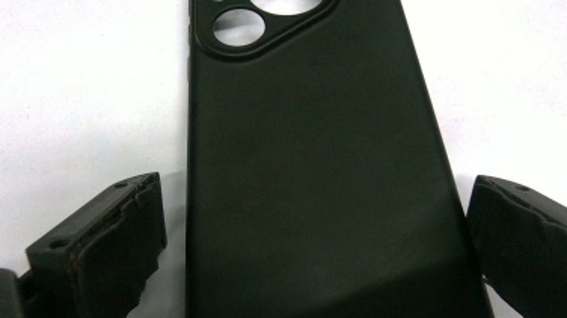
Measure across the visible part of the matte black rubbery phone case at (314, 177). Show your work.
Real size ≈ 7.2 cm
Opposite edges: (189, 177), (451, 177)
Size in the image = 451 - 189 = 262 px
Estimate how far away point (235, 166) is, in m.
0.091
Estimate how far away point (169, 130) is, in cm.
10.6
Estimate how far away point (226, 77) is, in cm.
9.9
